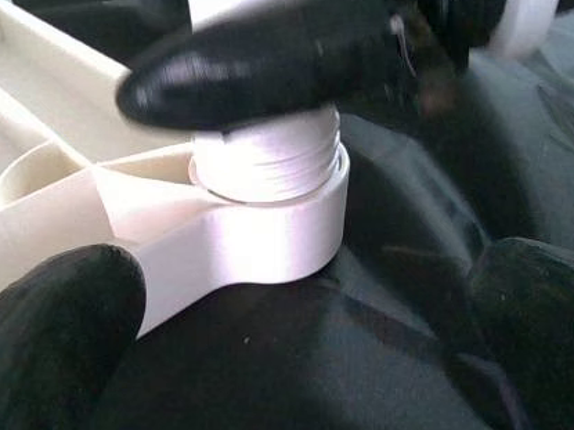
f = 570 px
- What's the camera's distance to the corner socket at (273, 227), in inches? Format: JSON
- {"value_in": 7.1}
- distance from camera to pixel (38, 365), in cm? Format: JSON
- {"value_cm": 6.4}
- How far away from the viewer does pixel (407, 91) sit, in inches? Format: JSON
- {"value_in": 5.5}
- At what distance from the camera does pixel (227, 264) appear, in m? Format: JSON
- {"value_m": 0.193}
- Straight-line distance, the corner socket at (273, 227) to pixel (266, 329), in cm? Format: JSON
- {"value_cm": 3.5}
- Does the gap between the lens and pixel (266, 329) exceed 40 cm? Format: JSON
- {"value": false}
